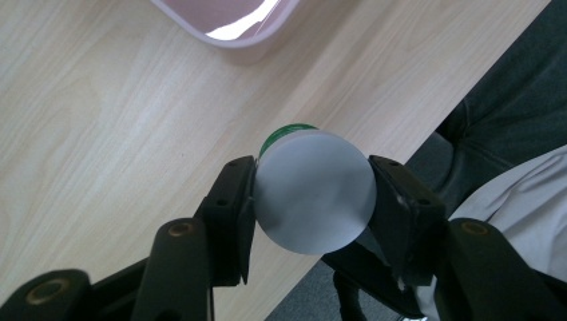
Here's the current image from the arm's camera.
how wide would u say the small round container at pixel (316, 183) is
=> 3.9 cm.
